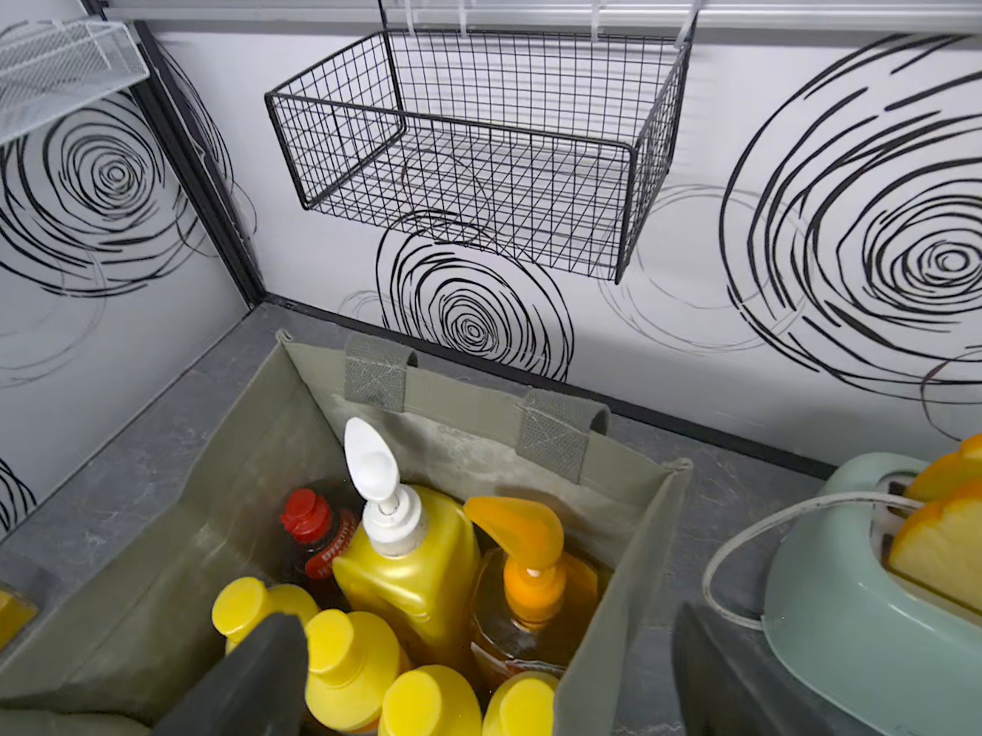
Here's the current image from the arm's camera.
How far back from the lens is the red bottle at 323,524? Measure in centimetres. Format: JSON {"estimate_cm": 33.4}
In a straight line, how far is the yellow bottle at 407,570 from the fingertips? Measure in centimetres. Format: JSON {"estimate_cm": 21.4}
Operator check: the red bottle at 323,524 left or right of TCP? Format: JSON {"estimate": "left"}
